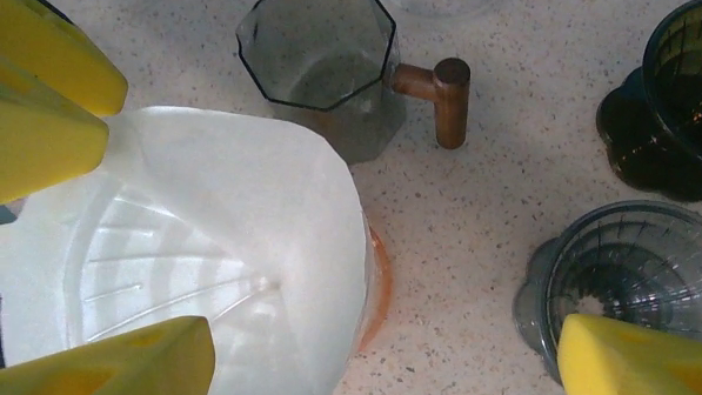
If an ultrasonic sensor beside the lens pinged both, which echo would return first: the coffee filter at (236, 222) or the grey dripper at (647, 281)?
The coffee filter.
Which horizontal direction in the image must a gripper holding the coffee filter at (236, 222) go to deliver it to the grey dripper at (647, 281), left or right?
Right.
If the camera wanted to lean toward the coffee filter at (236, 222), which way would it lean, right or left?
Left.
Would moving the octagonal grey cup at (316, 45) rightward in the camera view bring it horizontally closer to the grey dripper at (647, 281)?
Yes.
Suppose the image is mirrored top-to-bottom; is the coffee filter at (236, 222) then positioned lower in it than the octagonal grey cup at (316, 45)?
No.
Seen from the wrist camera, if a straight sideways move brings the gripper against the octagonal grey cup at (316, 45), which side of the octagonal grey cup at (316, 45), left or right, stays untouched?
Left.
